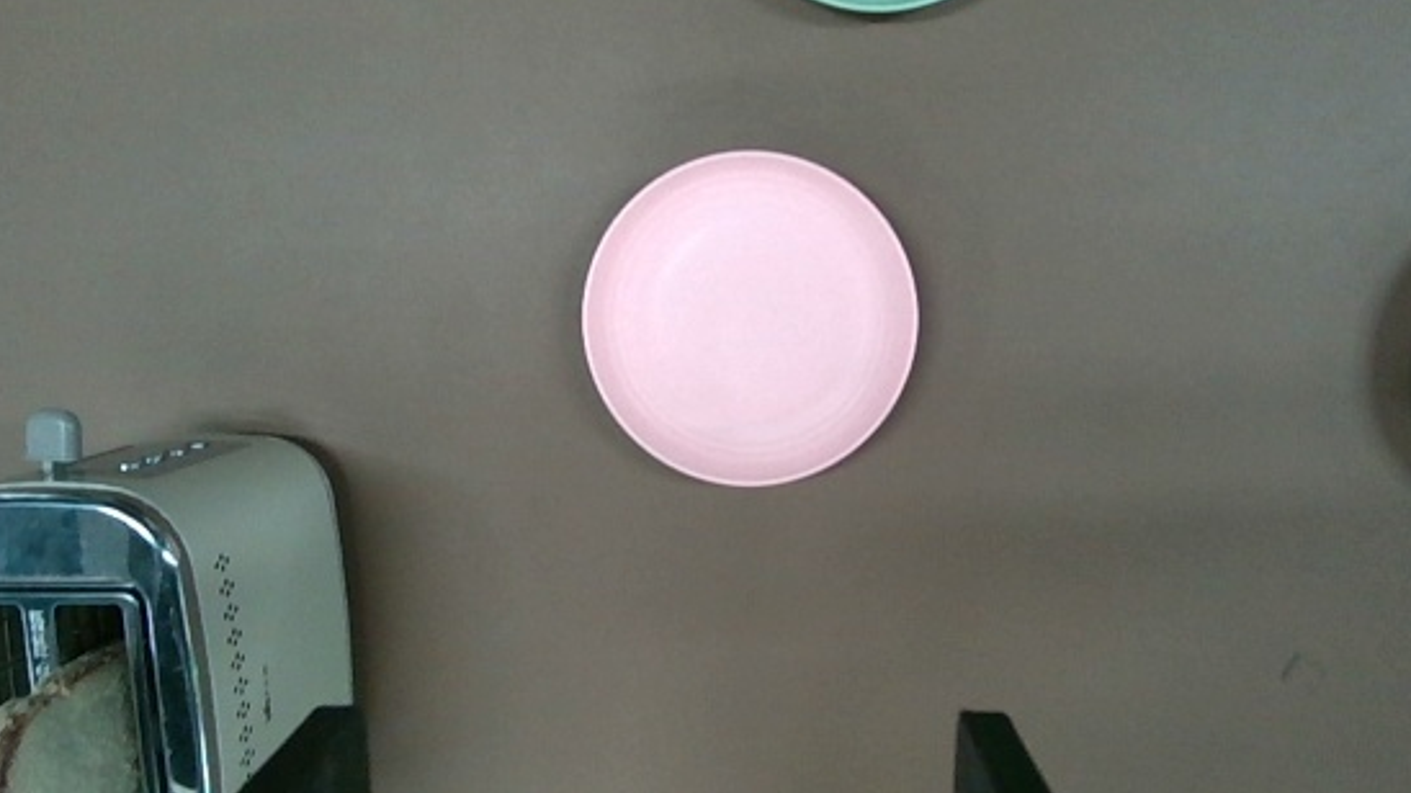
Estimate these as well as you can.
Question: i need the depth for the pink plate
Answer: approximately 61.2cm

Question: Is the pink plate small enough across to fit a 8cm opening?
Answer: no

